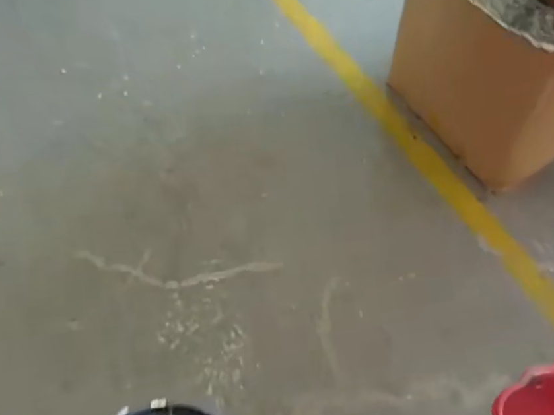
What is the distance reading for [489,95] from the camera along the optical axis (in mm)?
1286

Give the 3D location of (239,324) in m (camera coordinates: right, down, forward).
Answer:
(-0.097, 0.345, 1.442)

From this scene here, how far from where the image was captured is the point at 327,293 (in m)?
1.46

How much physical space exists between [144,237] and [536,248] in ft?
4.12

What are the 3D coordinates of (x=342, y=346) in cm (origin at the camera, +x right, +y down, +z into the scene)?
(19.3, 40.0, 135.3)

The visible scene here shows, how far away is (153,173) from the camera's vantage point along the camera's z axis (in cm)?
169.1

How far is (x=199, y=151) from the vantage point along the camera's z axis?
175.2 centimetres

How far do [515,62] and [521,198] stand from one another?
0.50 metres

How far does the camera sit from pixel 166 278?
1543 millimetres

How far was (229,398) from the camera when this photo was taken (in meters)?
1.36

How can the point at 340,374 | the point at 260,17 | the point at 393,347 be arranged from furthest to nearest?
the point at 260,17, the point at 393,347, the point at 340,374

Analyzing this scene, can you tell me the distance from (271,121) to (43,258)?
83.7 centimetres

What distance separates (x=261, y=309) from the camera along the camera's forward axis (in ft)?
4.73

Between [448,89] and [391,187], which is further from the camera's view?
[391,187]

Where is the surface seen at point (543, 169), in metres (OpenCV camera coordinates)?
(0.841, -0.120, 1.365)

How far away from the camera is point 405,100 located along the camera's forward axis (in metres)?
1.64

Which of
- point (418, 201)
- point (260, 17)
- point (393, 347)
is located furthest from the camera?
point (260, 17)

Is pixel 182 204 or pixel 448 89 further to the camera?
pixel 182 204

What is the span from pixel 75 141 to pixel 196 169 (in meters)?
0.42

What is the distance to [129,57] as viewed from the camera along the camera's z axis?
6.717 ft

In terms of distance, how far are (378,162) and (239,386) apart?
33.99 inches

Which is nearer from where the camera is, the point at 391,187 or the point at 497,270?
the point at 497,270

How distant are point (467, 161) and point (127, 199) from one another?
1.12 meters
